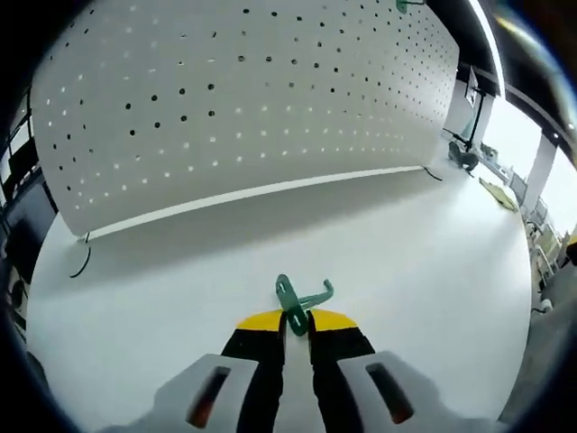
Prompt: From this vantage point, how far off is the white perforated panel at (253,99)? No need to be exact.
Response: 6 inches

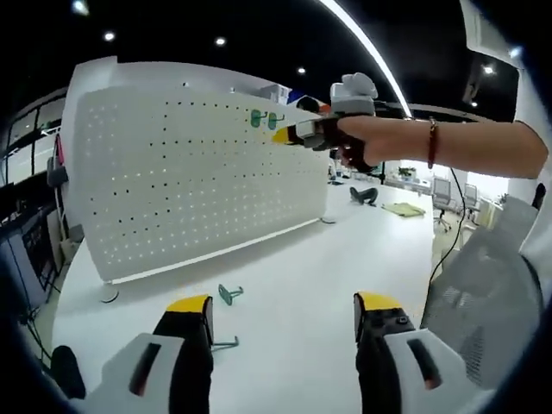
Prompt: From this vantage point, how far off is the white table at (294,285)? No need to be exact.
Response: 13 inches

